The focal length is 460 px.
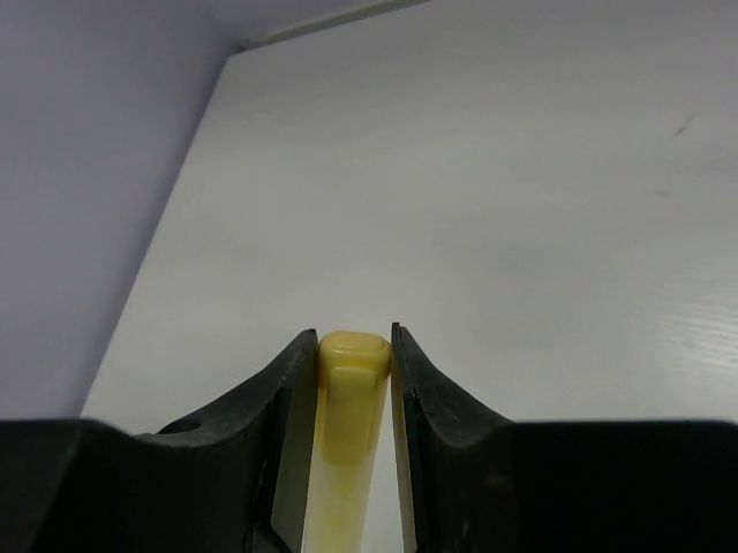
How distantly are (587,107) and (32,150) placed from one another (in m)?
0.643

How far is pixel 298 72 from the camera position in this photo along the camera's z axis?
62.5 cm

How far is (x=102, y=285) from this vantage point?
2.166ft

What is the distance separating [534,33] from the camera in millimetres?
425

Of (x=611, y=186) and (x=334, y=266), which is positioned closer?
(x=611, y=186)

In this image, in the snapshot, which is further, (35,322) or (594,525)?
(35,322)

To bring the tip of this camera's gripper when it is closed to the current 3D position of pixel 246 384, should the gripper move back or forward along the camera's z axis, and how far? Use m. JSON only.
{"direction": "back", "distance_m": 0.051}

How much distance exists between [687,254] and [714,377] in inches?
3.14

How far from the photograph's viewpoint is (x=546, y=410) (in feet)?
1.007

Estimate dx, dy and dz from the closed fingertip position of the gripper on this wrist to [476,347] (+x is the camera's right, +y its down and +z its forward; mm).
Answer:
(86, 33, 200)

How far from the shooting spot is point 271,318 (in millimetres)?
482

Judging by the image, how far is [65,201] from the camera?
24.02 inches

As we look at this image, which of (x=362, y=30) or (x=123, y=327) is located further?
(x=123, y=327)

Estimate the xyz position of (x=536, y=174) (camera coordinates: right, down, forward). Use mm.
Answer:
(136, -87, 373)

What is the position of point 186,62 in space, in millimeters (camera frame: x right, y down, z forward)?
(-293, -345, 716)

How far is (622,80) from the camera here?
0.361m

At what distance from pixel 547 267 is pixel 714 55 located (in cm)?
19.5

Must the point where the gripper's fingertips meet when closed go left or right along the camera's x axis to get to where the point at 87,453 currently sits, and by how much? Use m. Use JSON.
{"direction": "left", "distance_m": 0.016}

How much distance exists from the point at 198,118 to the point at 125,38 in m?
0.146

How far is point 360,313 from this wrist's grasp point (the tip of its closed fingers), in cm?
27.2

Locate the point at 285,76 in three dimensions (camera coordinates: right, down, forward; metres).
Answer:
(-0.121, -0.286, 0.638)

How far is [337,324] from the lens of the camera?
43.1 cm

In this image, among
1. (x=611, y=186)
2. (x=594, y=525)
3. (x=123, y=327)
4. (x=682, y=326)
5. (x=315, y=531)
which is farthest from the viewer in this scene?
(x=123, y=327)

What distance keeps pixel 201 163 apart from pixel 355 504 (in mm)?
626

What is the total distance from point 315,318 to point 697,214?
320mm

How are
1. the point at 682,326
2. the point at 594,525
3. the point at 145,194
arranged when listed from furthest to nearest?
the point at 145,194
the point at 682,326
the point at 594,525

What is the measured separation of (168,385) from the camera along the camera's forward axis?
1.757 ft
